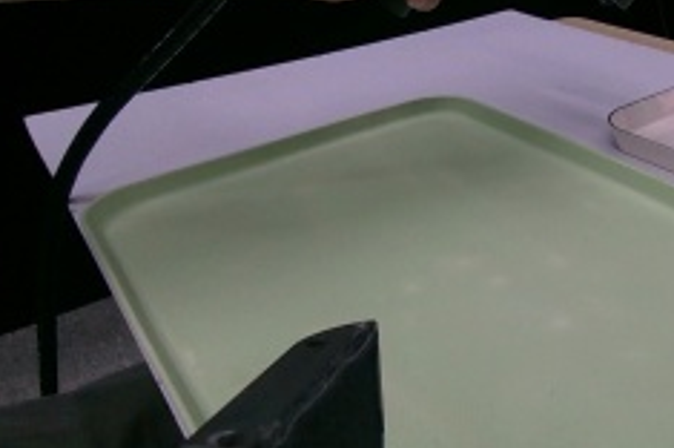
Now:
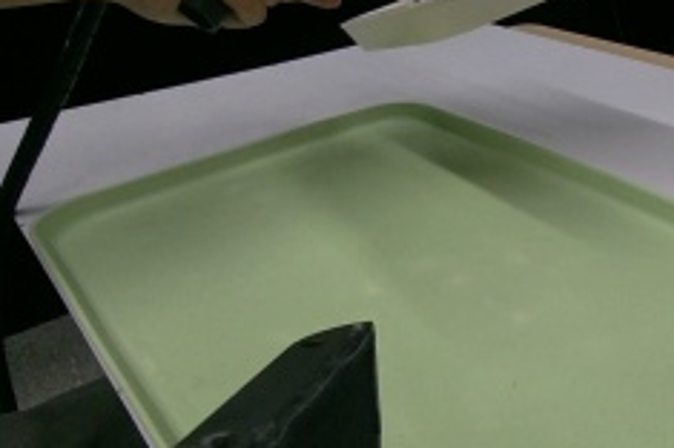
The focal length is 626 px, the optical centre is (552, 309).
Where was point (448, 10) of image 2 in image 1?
moved
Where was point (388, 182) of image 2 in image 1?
[429, 177]
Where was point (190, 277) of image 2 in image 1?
[232, 268]
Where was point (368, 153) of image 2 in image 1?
[410, 147]
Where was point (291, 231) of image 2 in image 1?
[331, 225]
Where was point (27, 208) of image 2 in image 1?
[80, 195]
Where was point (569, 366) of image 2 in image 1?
[608, 375]
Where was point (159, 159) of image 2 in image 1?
[205, 148]
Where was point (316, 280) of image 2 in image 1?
[355, 276]
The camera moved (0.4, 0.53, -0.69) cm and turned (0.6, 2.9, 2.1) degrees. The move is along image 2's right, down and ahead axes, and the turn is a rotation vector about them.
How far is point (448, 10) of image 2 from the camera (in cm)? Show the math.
In image 1: it moved, so can't triangulate
Depth ≈ 32.0 cm
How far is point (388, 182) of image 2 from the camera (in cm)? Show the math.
In image 1: (429, 177)
Lens distortion: small
With the camera's turn undone = (429, 177) rotated by (-0.6, -2.9, -2.1) degrees = (391, 188)
Shift in y = 188 - 182 = 6 px, too small to triangulate
Depth ≈ 40.3 cm
